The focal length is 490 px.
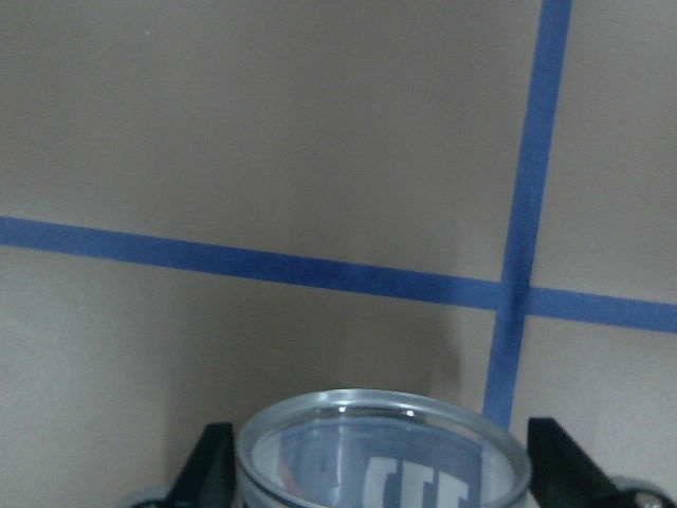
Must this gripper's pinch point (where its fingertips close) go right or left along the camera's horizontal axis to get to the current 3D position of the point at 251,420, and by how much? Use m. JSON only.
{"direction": "left", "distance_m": 0.042}

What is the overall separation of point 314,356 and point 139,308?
0.205 feet

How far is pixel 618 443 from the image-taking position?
0.559 ft

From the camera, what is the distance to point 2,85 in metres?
0.167

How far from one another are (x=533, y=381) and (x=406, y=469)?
0.053 metres

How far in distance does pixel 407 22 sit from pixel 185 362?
13.8 cm

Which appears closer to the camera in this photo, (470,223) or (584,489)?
(584,489)

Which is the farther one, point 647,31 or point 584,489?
point 647,31

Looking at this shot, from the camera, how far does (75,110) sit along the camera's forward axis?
0.549 feet

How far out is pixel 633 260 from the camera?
0.551 ft

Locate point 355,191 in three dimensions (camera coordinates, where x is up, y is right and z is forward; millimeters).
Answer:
(22, 6, 168)

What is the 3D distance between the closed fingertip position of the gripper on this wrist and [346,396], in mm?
16

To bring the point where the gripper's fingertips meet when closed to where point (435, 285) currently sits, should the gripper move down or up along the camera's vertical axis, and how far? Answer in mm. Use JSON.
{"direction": "up", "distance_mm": 48}

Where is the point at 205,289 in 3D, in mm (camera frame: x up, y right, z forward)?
(-12, -46, 169)

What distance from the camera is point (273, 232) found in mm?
169

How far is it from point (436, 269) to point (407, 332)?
0.94 inches

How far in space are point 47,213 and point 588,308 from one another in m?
0.189

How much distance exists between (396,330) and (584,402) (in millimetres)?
70

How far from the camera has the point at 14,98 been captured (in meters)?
0.167

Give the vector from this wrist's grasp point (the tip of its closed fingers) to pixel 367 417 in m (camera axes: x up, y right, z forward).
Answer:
(0.003, -0.003, 0.007)

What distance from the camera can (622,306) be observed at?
168 mm

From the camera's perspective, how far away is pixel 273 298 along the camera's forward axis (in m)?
0.169

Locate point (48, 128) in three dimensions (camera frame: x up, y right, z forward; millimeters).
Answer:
(44, -100, 168)

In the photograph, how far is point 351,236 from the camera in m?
0.168

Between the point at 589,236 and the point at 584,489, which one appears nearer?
the point at 584,489
